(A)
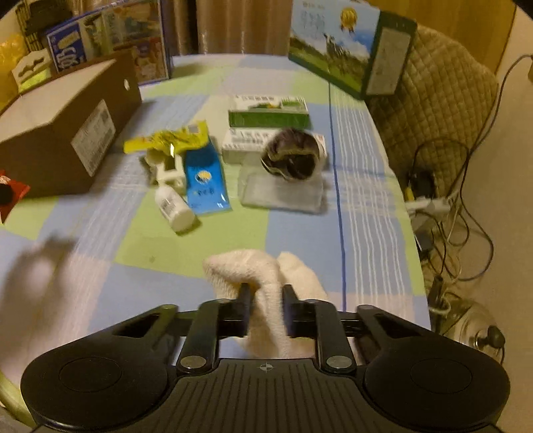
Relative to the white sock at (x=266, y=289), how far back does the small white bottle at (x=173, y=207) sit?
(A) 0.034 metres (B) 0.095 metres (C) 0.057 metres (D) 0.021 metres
(B) 0.095 metres
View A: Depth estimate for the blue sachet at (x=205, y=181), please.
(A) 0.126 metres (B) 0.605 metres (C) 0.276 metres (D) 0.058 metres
(C) 0.276 metres
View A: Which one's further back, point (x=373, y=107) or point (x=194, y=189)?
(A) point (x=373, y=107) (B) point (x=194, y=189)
(A) point (x=373, y=107)
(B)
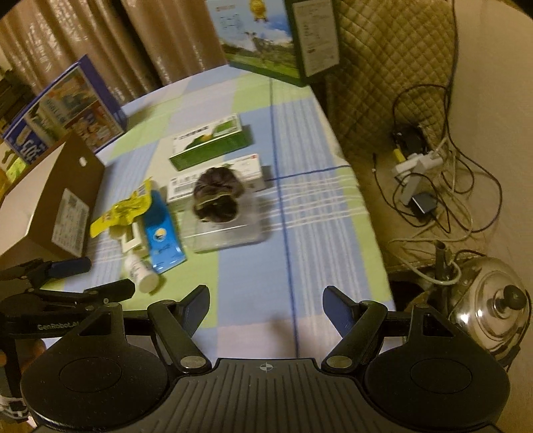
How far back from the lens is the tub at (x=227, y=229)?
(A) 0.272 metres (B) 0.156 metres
(A) 0.272 metres
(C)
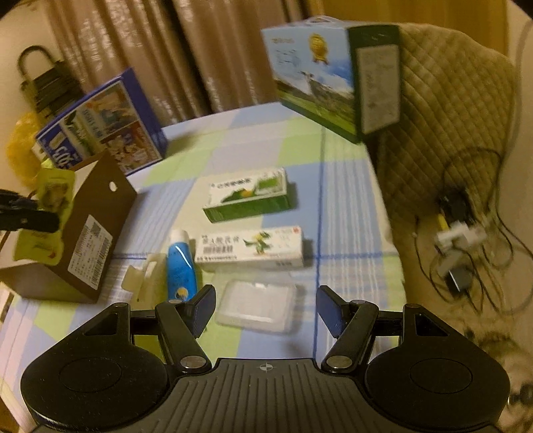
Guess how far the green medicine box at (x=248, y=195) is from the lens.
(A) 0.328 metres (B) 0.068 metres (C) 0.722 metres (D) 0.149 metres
(A) 0.328 metres
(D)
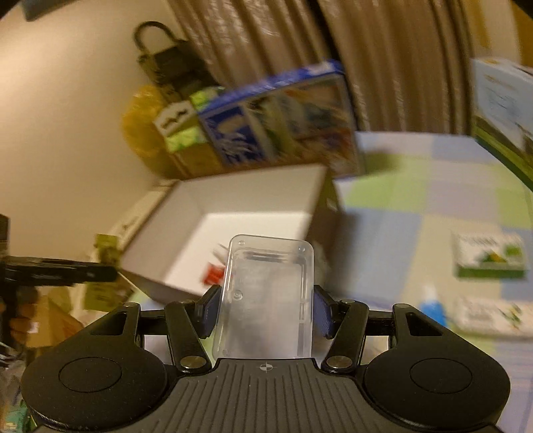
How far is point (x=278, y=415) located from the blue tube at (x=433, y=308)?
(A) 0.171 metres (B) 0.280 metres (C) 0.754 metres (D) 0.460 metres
(B) 0.280 metres
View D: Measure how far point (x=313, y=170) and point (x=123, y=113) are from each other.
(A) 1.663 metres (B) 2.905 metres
(A) 1.663 metres
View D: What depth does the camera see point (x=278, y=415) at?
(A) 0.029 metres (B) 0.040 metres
(B) 0.040 metres
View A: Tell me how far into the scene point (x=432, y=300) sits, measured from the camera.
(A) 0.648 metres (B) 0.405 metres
(B) 0.405 metres
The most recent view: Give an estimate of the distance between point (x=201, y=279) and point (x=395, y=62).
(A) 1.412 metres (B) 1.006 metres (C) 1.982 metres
(A) 1.412 metres
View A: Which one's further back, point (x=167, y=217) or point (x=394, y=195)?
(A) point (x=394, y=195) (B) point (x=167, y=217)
(A) point (x=394, y=195)
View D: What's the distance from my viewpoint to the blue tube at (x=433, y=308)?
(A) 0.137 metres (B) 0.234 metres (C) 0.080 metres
(B) 0.234 metres
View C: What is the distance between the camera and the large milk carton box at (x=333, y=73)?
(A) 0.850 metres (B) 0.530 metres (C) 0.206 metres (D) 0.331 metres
(D) 0.331 metres
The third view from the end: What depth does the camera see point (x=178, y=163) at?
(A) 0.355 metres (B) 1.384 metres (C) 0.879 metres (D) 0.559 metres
(A) 0.355 metres
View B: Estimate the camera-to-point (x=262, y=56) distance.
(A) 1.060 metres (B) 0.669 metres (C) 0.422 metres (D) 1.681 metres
(C) 0.422 metres
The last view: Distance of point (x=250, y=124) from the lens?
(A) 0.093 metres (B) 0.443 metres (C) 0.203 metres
(B) 0.443 metres
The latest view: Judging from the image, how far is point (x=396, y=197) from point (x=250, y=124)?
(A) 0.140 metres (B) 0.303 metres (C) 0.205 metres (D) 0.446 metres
(B) 0.303 metres
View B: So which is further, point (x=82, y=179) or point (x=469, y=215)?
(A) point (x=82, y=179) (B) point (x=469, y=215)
(B) point (x=469, y=215)
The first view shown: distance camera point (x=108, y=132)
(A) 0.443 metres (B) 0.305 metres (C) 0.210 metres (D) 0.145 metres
(B) 0.305 metres
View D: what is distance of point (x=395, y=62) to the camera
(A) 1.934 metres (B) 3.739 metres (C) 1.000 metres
(C) 1.000 metres
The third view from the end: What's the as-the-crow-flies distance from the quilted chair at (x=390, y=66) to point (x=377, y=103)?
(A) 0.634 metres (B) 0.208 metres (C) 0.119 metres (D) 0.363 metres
(C) 0.119 metres
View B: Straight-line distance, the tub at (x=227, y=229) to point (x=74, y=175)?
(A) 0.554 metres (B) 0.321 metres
(B) 0.321 metres
